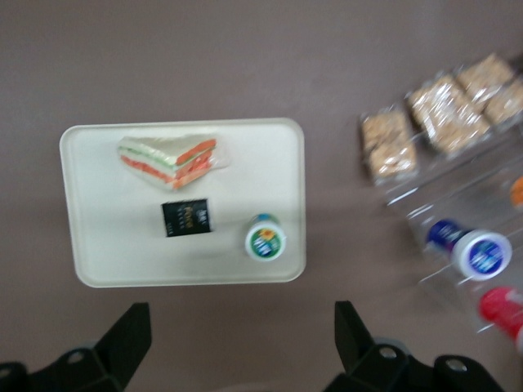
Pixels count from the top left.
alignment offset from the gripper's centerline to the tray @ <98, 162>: left: 256 mm / up: 62 mm
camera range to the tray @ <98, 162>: 496 mm
